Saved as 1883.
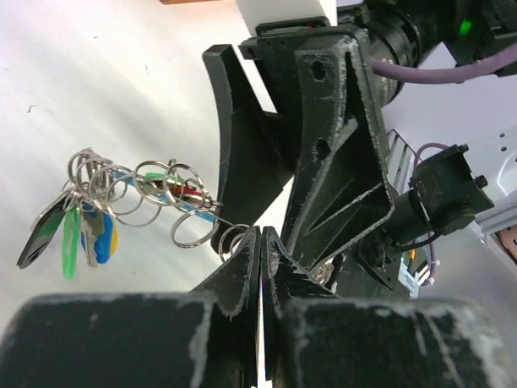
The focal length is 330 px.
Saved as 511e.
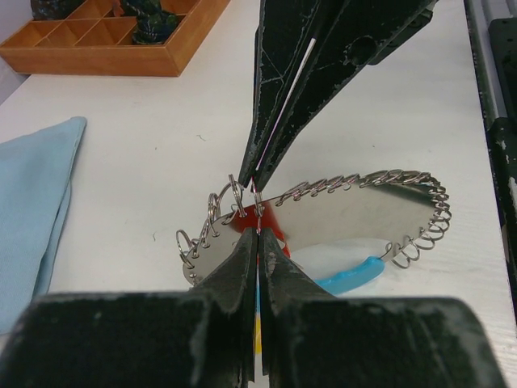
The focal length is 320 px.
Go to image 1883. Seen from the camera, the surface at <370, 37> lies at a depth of 173 mm.
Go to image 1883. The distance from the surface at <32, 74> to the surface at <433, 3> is 314 mm.
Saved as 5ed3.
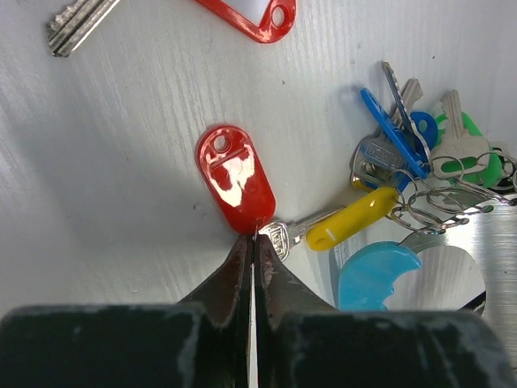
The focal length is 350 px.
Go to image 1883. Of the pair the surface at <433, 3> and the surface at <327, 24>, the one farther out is the surface at <433, 3>.
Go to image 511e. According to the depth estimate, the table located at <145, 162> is 375 mm from the camera.
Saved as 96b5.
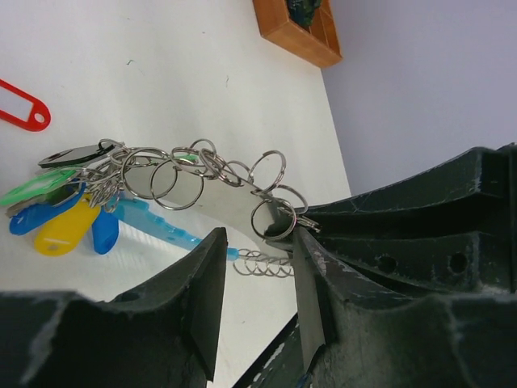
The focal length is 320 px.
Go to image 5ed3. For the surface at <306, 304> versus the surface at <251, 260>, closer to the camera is the surface at <306, 304>.
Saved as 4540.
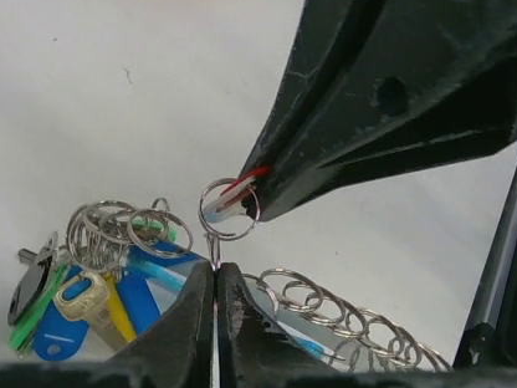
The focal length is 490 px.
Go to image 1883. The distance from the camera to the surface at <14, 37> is 294 mm.
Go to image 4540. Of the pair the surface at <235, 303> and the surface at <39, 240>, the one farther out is the surface at <39, 240>.
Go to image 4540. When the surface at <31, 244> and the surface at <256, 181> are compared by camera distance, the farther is the surface at <31, 244>.
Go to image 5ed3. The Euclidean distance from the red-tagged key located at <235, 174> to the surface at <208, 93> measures 31 mm.
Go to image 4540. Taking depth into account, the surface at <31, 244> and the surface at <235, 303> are 178 mm apart.
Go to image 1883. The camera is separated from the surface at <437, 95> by 634 mm.
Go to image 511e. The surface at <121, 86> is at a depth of 480 mm.
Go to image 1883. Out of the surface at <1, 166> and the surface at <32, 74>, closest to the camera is the surface at <1, 166>.
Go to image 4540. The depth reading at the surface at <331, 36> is 102 mm.
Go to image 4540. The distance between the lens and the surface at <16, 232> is 244 mm.
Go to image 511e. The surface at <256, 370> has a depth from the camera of 87 mm.
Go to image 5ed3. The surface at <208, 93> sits 117 mm from the camera.
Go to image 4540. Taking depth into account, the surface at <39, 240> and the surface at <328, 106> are 194 mm apart.
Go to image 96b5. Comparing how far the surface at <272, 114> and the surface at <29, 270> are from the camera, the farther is the surface at <272, 114>.
